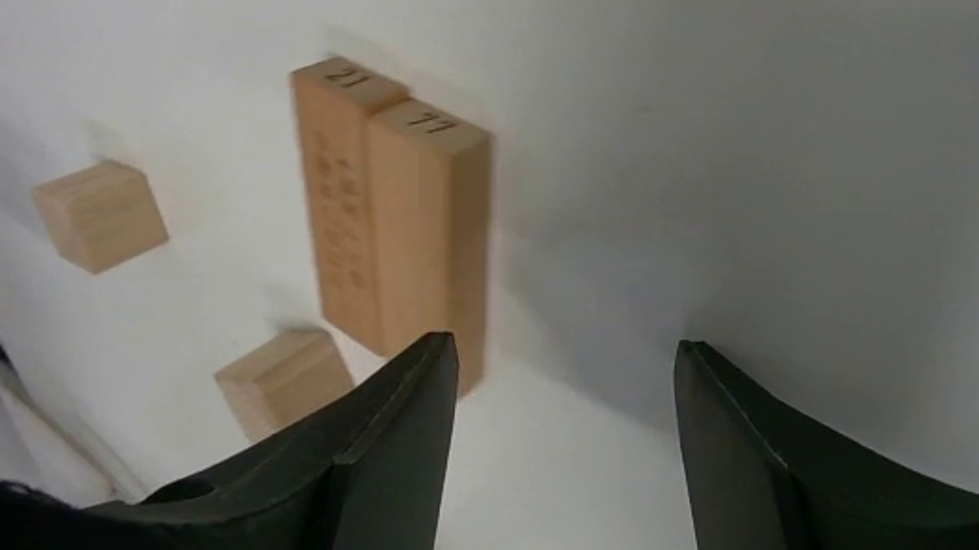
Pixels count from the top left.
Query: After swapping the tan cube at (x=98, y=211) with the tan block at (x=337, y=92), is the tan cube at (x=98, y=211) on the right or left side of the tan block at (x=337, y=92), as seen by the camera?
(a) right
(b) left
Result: a
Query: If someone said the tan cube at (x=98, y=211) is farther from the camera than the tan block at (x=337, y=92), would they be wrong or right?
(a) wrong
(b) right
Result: b
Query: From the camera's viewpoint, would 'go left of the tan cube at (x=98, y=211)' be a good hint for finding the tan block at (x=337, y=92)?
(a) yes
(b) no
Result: b
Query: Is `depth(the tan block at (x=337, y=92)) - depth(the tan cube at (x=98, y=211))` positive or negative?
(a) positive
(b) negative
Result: b
